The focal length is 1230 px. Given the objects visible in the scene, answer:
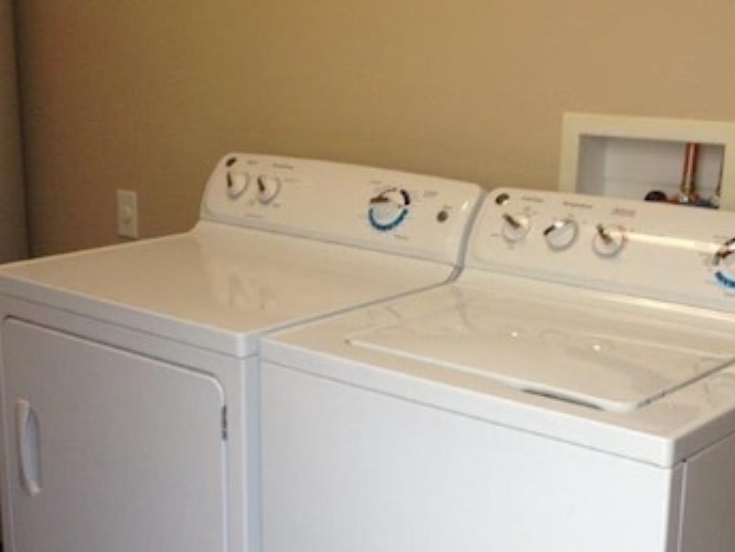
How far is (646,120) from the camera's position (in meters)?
2.11

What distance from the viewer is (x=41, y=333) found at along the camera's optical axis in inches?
84.0

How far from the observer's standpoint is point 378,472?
1708 mm

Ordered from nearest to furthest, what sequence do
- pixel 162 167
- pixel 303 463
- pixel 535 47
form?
pixel 303 463 < pixel 535 47 < pixel 162 167

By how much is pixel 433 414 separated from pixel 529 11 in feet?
3.00

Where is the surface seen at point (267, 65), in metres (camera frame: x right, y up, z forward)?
(-0.21, 0.45, 2.64)

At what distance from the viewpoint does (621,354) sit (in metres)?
1.74

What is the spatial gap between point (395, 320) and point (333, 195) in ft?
1.67

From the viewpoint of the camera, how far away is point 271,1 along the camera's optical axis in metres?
2.61

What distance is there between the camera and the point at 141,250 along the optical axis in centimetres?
242

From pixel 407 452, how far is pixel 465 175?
842mm

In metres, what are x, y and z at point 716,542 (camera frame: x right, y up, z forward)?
(0.45, -0.34, 1.55)

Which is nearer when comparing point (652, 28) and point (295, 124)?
point (652, 28)

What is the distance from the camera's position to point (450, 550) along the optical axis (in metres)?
1.64

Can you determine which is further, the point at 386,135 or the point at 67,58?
the point at 67,58

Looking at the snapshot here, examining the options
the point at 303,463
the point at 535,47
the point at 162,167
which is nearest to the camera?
the point at 303,463

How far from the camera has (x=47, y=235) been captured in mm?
3171

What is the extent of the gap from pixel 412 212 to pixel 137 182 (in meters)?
0.94

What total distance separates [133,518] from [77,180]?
1264mm

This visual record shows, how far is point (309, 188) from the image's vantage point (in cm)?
241

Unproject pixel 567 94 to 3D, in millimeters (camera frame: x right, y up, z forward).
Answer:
(356, 320, 2209)

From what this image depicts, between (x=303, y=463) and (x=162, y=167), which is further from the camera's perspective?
(x=162, y=167)

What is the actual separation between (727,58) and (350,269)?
75 cm
